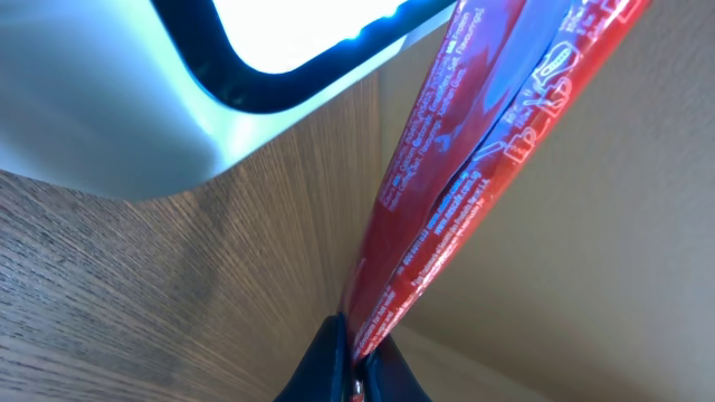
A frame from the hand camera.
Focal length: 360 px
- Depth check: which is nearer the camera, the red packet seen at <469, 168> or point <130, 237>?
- the red packet seen at <469, 168>
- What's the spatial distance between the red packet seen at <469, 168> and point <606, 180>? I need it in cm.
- 24.4 cm
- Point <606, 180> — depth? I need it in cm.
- 24.4 cm
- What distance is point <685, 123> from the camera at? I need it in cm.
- 19.3 cm
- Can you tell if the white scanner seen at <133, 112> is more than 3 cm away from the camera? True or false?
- true
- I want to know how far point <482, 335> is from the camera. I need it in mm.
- 529 mm
